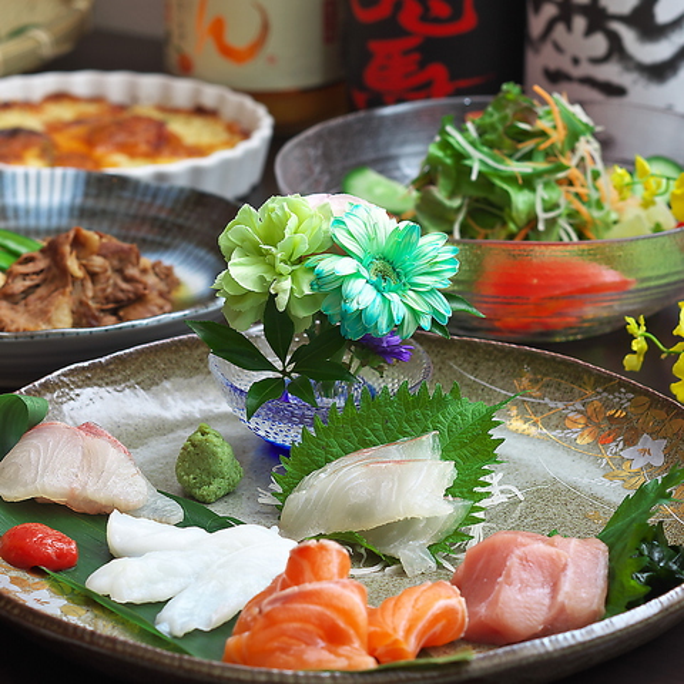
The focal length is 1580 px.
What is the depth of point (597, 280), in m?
0.658
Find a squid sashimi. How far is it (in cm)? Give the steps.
Location: (188, 569)
Opposite edges: (90, 574), (284, 569)
Apparent span = sqrt((284 - 90)^2 + (574 - 569)^2) = 194 px
Real span: about 6.1 cm
Distance from the camera = focal length * real span / apparent span = 1580 * 6.1 / 194 = 49.7 cm
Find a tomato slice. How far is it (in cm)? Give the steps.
Location: (545, 291)
Opposite edges: (478, 301), (634, 281)
Apparent span = sqrt((634 - 478)^2 + (301 - 281)^2) = 157 px
Real span: about 6.6 cm
Distance from the camera = focal length * real span / apparent span = 1580 * 6.6 / 157 = 66.4 cm
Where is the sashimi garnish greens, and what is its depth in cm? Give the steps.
Location: (396, 426)
Opposite edges: (282, 458), (502, 441)
Apparent span = sqrt((502 - 282)^2 + (458 - 441)^2) = 221 px
Real span: about 7.7 cm
Distance from the camera = focal length * real span / apparent span = 1580 * 7.7 / 221 = 55.0 cm
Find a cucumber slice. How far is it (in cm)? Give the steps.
Location: (379, 190)
Opposite edges: (345, 175), (413, 204)
Apparent span = sqrt((413 - 345)^2 + (204 - 175)^2) = 74 px
Real span: about 3.7 cm
Distance from the camera = focal length * real span / apparent span = 1580 * 3.7 / 74 = 79.0 cm
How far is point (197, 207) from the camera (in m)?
0.792
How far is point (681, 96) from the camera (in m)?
0.827
